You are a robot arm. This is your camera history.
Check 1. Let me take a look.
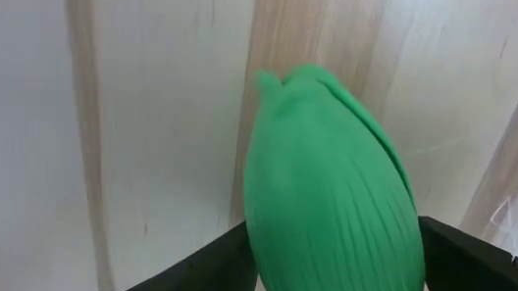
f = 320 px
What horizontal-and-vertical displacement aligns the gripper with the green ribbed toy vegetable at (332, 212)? Left: 0.5 centimeters and up: 2.2 centimeters.
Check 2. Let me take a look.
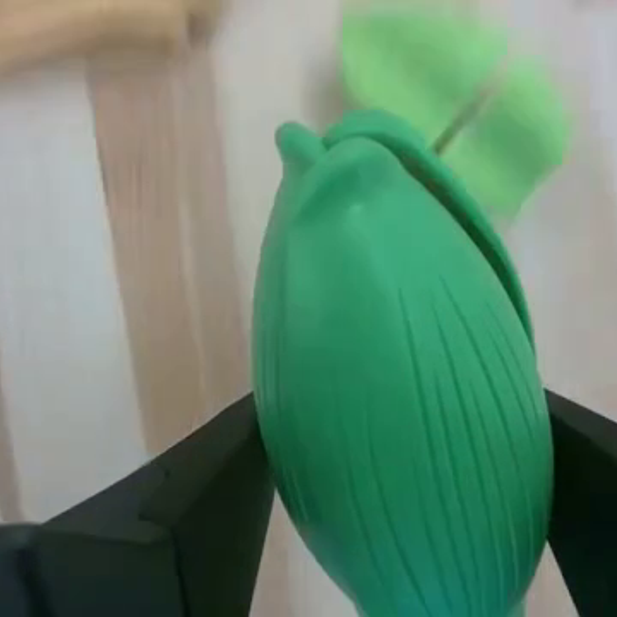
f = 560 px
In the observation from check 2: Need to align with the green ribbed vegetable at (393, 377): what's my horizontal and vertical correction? Left: 0.4 centimeters and up: 2.3 centimeters.
